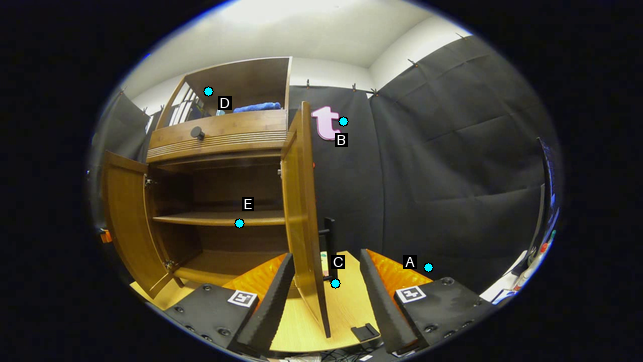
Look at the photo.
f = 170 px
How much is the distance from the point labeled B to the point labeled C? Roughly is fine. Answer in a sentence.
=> Between the point labeled B and the point labeled C, the distance is 1190 millimeters.
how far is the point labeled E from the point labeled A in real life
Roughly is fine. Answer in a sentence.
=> Between the point labeled A and the point labeled E, the distance is 976 millimeters.
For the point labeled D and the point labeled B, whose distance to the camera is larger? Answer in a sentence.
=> In this photo, of the point labeled D and the point labeled B, the more distant one is the point labeled B.
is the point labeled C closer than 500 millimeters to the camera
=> yes
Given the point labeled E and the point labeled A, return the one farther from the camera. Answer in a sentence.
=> Of the point labeled E and the point labeled A, the more remote from the camera is the point labeled A.
